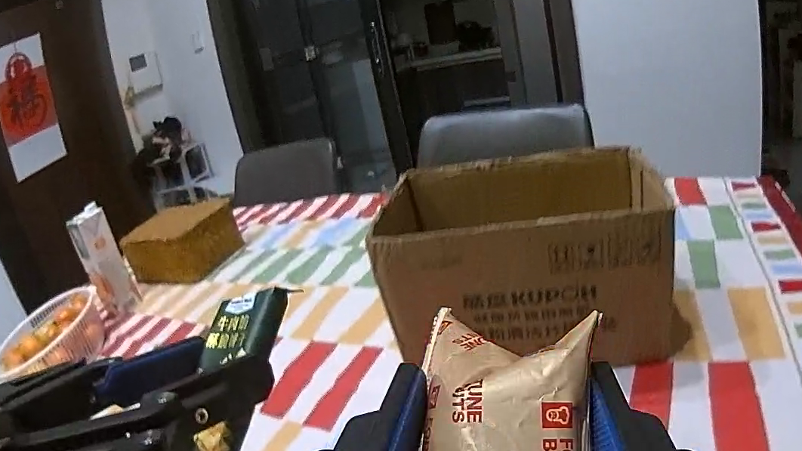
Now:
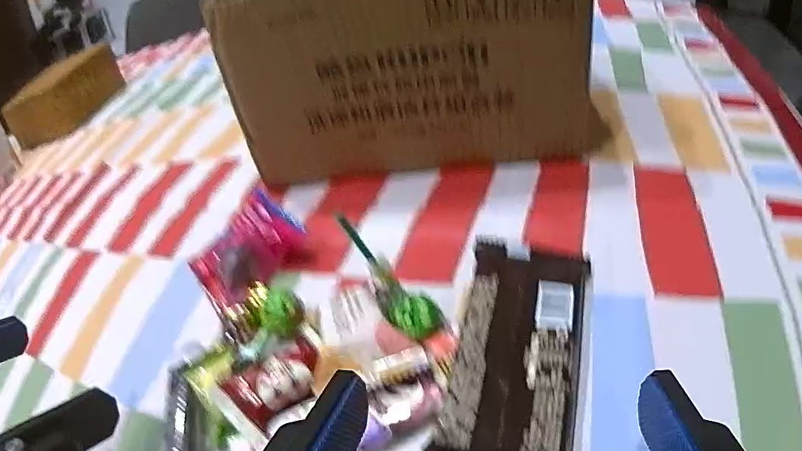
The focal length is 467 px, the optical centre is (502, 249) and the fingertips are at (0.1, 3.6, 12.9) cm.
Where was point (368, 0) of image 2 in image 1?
[506, 254]
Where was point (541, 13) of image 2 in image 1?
[635, 260]
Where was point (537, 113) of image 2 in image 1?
[633, 333]
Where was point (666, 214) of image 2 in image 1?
[732, 403]
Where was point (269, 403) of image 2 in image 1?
out of view
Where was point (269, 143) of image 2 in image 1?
[419, 349]
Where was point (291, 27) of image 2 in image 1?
[442, 269]
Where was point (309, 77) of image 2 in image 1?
[456, 306]
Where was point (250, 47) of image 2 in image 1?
[407, 280]
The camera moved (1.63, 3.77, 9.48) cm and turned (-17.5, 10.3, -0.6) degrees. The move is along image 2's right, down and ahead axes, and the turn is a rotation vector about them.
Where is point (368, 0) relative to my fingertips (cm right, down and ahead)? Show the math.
Match in image 1: (506, 254)
Lens distortion: too large to triangulate
Estimated depth: about 21.9 cm
Right of the camera: about -7.2 cm
Down from the camera: about -13.5 cm
Offset = (right, down, depth) - fingertips = (-7.2, -13.5, 21.9) - (0.1, 3.6, 12.9) = (-7.3, -17.1, 9.0) cm
Would the fingertips close on that exact spot? no
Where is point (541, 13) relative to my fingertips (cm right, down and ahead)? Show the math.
Match in image 1: (635, 260)
Lens distortion: too large to triangulate
Estimated depth: about 23.4 cm
Right of the camera: about 2.1 cm
Down from the camera: about -13.1 cm
Offset = (right, down, depth) - fingertips = (2.1, -13.1, 23.4) - (0.1, 3.6, 12.9) = (2.0, -16.7, 10.5) cm
Would the fingertips close on that exact spot? no
